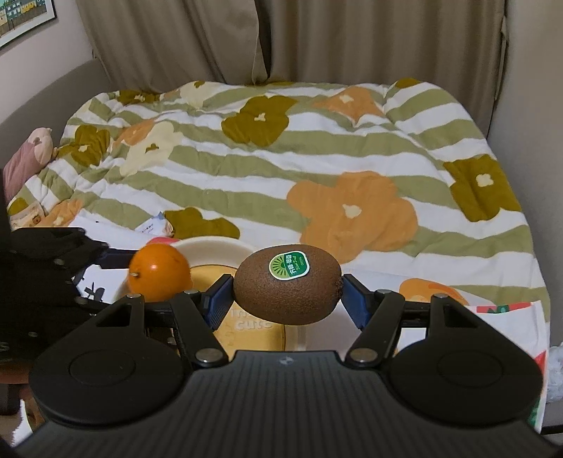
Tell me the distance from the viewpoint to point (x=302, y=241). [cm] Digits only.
50.5
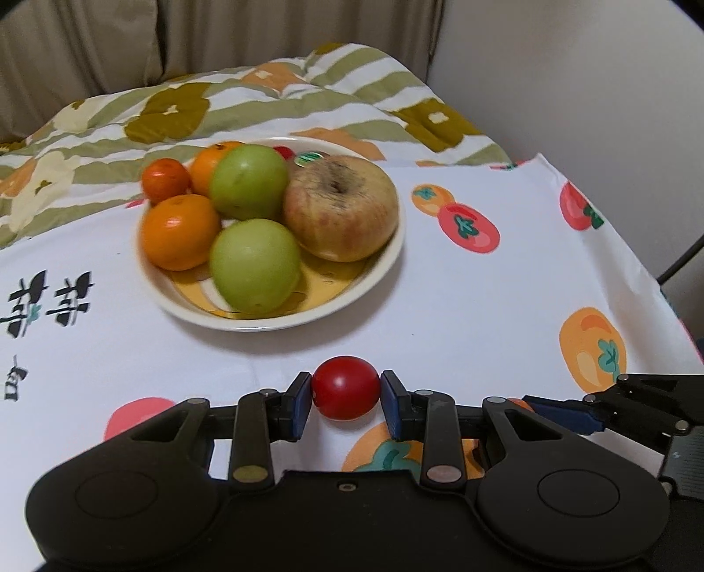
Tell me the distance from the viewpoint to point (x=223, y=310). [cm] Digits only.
19.8
